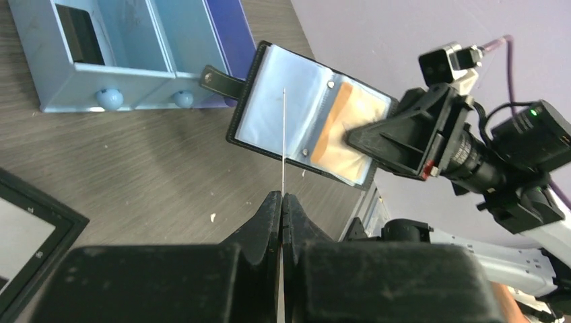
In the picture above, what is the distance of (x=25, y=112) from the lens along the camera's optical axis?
215 mm

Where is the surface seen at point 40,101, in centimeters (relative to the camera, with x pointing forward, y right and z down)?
(22.1, -18.8, -4.7)

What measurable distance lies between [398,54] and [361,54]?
83 millimetres

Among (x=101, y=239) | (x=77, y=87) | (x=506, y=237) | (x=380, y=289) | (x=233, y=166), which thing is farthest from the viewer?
(x=506, y=237)

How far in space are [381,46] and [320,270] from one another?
734 mm

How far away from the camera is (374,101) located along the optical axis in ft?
0.961

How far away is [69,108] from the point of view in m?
0.237

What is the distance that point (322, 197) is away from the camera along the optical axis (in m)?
0.554

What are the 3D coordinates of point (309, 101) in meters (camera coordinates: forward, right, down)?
(0.277, 0.023, -0.058)

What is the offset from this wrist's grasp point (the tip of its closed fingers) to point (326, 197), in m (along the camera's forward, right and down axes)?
(0.418, 0.082, 0.050)

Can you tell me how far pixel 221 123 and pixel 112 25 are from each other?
6.28 inches

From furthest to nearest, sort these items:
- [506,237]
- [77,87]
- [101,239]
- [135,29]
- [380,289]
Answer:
[506,237] > [135,29] > [101,239] > [77,87] > [380,289]

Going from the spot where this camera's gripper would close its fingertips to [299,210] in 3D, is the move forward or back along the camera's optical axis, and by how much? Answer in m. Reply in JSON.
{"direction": "back", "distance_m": 0.035}

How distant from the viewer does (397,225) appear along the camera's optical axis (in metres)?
0.510

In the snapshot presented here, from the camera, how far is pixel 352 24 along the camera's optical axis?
2.239ft

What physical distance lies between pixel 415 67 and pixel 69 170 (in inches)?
26.53

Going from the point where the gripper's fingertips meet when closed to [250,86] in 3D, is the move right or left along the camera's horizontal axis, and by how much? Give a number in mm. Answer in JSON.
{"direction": "left", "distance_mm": 29}

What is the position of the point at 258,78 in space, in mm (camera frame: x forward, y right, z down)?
(268, -25, -78)

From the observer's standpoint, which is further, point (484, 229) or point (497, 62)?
point (484, 229)

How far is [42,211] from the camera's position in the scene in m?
0.191

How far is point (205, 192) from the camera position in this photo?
0.332 meters

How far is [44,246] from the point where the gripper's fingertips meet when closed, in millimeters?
162

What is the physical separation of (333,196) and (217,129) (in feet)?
1.007

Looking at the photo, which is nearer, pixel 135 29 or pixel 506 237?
pixel 135 29

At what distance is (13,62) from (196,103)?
15.9 cm

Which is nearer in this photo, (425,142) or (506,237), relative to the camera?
(425,142)

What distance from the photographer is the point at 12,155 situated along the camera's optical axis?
202 mm
